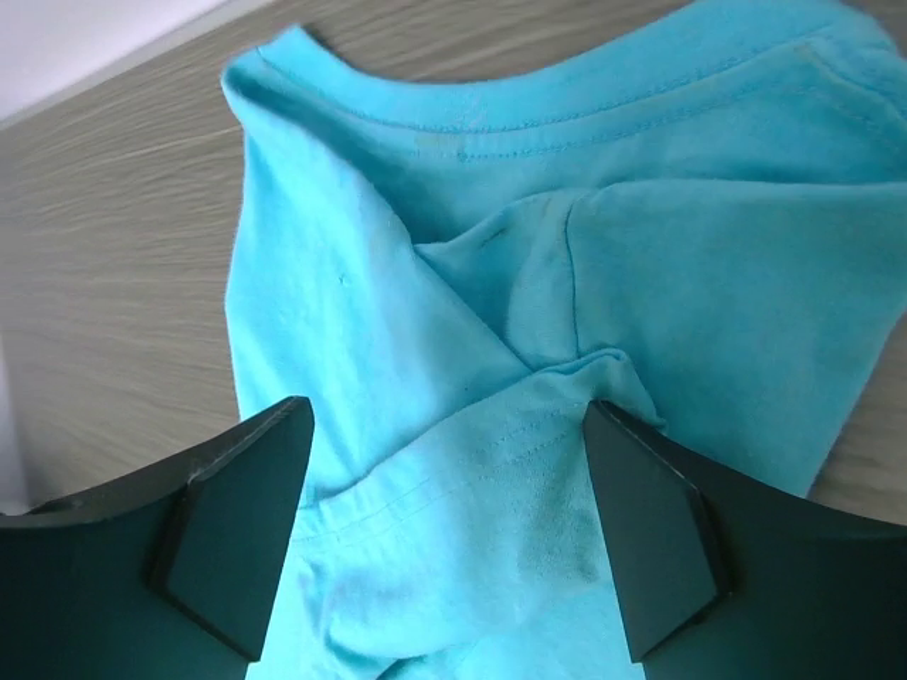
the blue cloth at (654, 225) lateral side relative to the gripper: right
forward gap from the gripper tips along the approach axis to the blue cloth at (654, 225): 1.8 cm
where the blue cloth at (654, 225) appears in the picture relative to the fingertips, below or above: above
